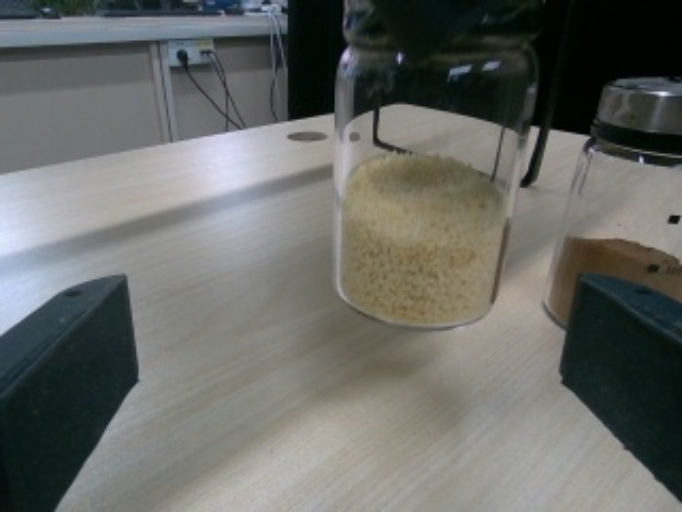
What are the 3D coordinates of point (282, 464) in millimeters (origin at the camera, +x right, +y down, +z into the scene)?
(-20, 70, 154)

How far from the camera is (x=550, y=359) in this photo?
8.12 inches

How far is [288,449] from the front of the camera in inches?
6.25

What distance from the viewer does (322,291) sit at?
0.249m

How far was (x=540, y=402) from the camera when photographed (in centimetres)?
18.4

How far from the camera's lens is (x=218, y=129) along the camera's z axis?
68.55 inches

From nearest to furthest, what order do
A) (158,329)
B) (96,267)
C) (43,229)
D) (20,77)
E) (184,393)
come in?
1. (184,393)
2. (158,329)
3. (96,267)
4. (43,229)
5. (20,77)

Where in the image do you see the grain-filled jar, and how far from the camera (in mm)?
(425,203), 154 mm

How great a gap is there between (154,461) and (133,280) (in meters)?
0.129

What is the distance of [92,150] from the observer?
1.479 meters

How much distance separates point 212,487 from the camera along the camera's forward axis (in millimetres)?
144

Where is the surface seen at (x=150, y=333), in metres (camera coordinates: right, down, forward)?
(-0.090, 0.037, 0.212)

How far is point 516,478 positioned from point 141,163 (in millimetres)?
427

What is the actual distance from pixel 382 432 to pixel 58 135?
1.592 m

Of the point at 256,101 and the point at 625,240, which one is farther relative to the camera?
the point at 256,101

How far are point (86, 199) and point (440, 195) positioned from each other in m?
0.319

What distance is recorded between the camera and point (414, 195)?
0.502ft
